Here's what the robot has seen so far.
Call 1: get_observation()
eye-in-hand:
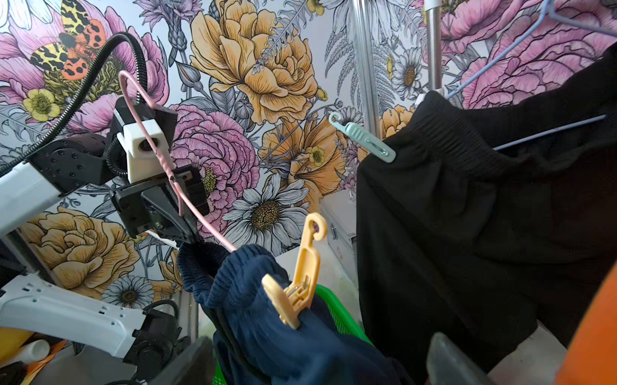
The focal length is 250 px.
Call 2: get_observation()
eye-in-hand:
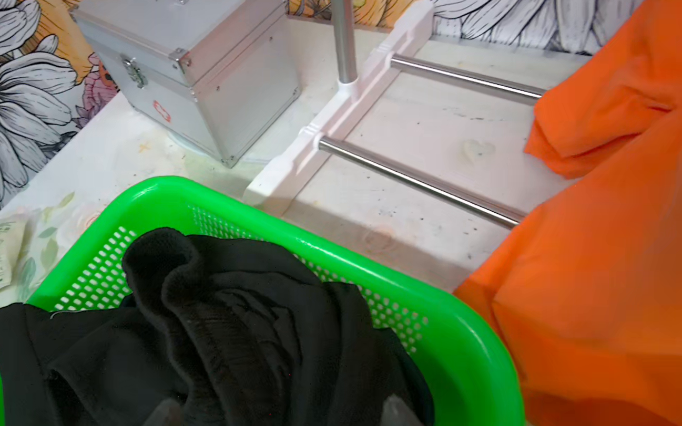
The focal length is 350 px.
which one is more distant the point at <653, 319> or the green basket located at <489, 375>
The green basket located at <489, 375>
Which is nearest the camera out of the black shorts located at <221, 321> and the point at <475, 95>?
The black shorts located at <221, 321>
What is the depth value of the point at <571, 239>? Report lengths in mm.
285 millimetres
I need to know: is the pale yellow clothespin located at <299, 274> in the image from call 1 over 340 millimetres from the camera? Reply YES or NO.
NO
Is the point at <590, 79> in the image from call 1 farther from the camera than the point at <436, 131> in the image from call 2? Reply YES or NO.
NO
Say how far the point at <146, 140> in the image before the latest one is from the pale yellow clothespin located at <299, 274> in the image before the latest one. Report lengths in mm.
225 millimetres
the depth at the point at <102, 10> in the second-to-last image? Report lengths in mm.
589 millimetres
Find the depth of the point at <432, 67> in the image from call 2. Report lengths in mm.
498 millimetres
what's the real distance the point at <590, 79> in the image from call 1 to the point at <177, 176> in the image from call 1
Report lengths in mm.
474 millimetres
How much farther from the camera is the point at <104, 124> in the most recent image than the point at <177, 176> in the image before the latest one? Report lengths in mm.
203 millimetres
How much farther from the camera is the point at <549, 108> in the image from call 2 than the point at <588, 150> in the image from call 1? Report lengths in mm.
191 millimetres
